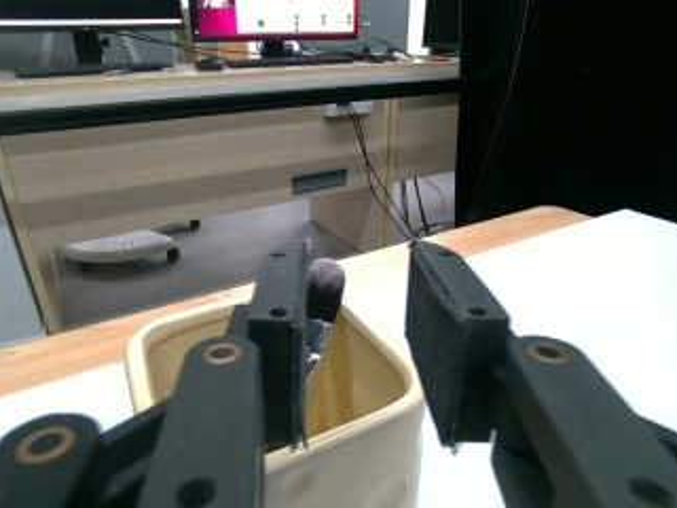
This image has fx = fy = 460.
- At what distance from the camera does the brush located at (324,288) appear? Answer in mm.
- 171 mm
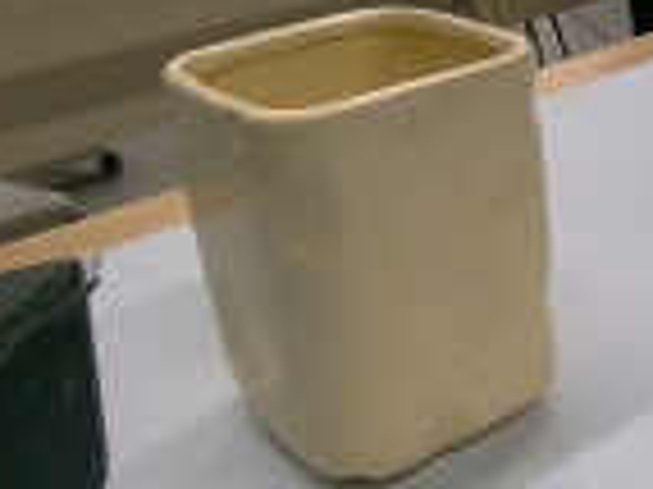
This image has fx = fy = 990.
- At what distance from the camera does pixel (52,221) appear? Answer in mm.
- 1989 mm
